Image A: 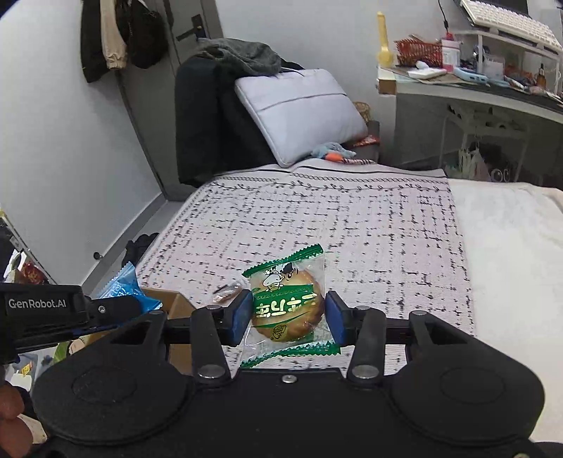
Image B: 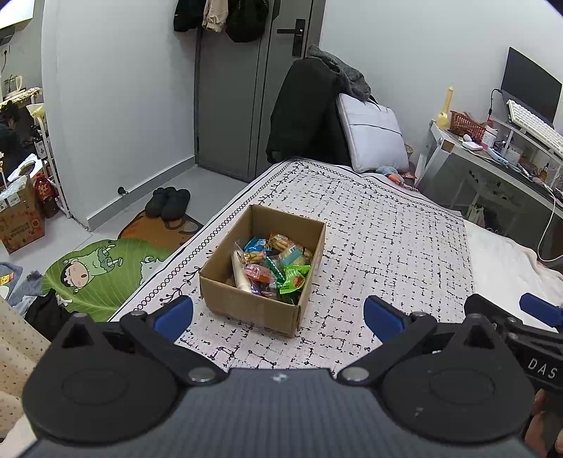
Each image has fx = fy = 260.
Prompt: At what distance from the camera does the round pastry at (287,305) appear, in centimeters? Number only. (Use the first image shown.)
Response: 13.0

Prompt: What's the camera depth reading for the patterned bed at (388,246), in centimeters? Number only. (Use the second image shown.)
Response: 59.9

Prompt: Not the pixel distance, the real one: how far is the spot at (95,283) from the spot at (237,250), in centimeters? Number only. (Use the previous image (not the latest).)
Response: 124.7

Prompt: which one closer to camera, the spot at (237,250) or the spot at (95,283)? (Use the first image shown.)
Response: spot at (237,250)

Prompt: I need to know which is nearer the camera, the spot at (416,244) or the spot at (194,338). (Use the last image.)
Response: spot at (194,338)

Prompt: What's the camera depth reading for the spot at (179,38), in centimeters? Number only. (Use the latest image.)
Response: 116.2

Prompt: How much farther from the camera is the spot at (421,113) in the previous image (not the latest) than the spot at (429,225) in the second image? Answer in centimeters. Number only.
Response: 16.0

